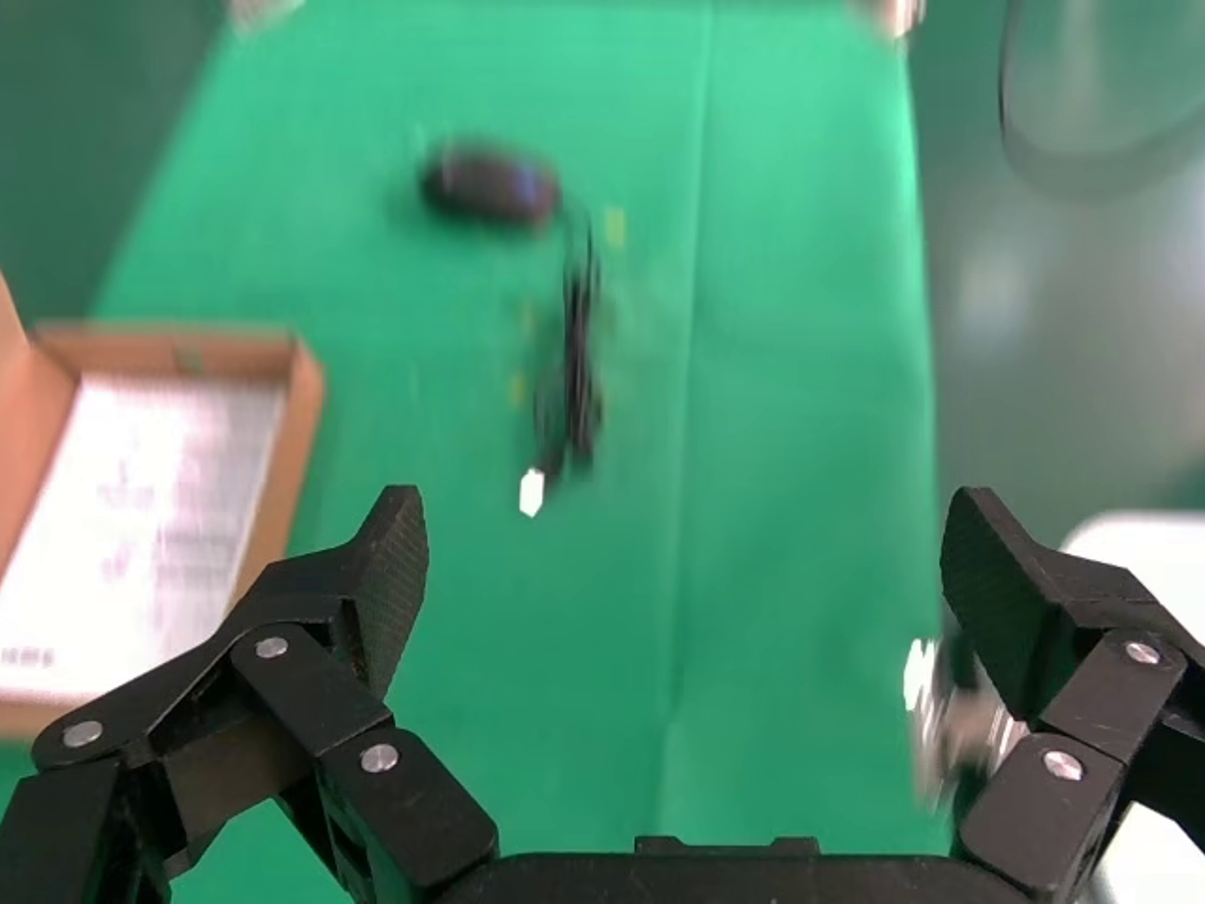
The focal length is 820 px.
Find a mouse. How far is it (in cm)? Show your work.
Location: (488, 183)
Edge pixels: (423, 169), (559, 200)
Span in pixels = sqrt((559 - 423)^2 + (200 - 169)^2) = 139 px
Actual span: about 8.9 cm
Depth = focal length * actual span / span in pixels = 820 * 8.9 / 139 = 52.5 cm
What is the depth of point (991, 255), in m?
0.509
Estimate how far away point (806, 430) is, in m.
0.466
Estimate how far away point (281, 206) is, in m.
0.538
